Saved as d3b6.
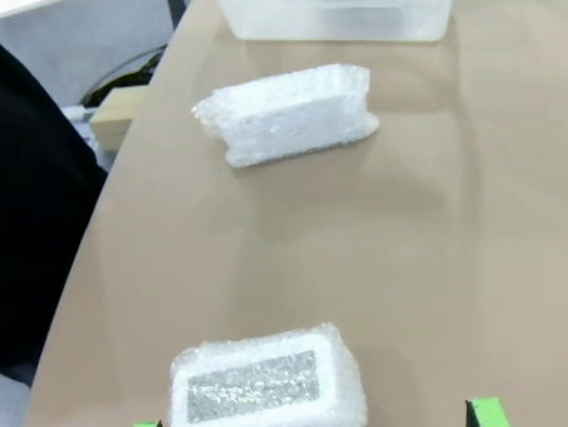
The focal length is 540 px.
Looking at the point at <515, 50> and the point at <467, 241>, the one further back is the point at <515, 50>.
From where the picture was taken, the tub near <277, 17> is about 682 mm away.
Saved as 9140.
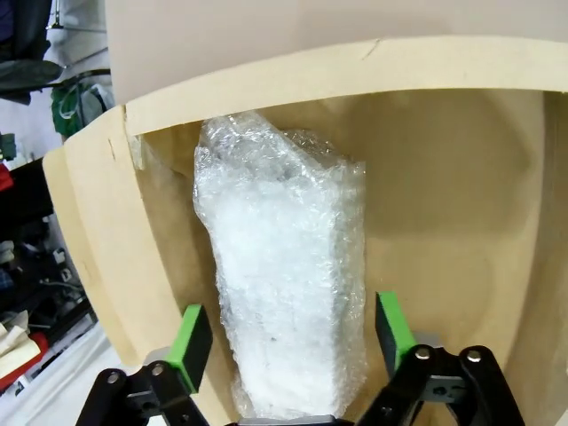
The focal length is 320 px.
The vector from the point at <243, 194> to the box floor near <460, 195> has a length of 123 mm.
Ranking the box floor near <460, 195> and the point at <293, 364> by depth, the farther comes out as the box floor near <460, 195>.
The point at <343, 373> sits 143 mm from the camera.
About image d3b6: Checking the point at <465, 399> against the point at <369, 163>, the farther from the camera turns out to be the point at <369, 163>.
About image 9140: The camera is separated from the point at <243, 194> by 110 mm.
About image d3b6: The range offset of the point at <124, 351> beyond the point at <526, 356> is 70 mm.
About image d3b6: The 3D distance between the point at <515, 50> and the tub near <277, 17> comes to 315 mm.
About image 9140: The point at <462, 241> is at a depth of 170 mm.
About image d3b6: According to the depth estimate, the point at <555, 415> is 395 mm from the camera.
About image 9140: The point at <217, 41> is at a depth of 174 mm.
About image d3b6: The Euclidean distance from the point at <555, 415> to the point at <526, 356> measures 60 mm.
